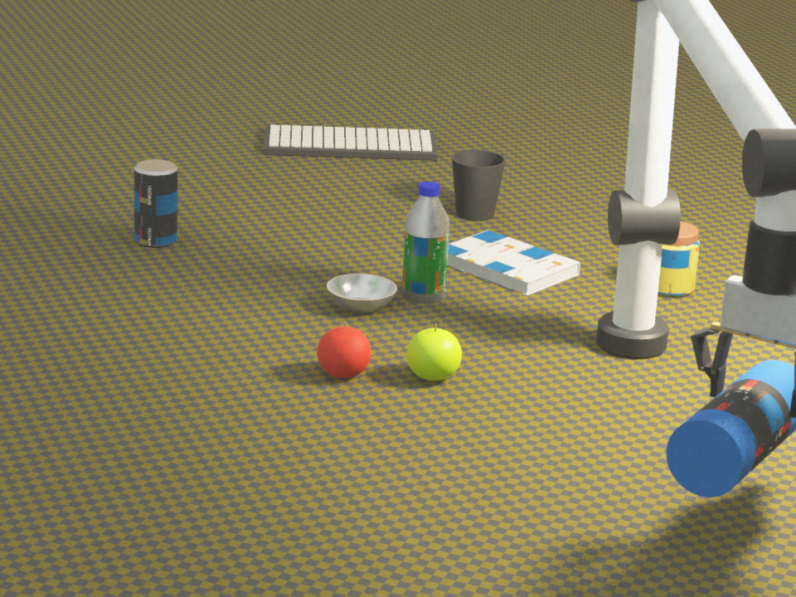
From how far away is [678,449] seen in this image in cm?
224.5

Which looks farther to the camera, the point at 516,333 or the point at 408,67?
the point at 408,67

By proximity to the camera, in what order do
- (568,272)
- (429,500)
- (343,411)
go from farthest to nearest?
(568,272), (343,411), (429,500)

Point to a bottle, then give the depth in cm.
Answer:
[734, 431], 221.9 cm

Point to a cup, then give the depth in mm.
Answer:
(477,183), 3266 mm

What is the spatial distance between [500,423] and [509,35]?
1.889 m

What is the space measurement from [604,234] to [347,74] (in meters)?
0.939

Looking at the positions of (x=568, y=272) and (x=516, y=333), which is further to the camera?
(x=568, y=272)

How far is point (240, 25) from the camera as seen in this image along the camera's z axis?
4.339m

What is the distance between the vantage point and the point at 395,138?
11.892ft

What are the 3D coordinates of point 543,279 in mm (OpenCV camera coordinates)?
(215, -29, 3043)

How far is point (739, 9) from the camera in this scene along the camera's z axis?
465.9 cm

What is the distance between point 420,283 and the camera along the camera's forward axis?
296.1 centimetres

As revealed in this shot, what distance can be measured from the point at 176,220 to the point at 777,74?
1558 mm

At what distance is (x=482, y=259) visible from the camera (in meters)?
3.089

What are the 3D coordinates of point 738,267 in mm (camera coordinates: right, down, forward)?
(523, -48, 3165)

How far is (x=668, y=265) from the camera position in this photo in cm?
301.4

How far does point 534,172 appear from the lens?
3.537 m

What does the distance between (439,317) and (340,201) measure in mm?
493
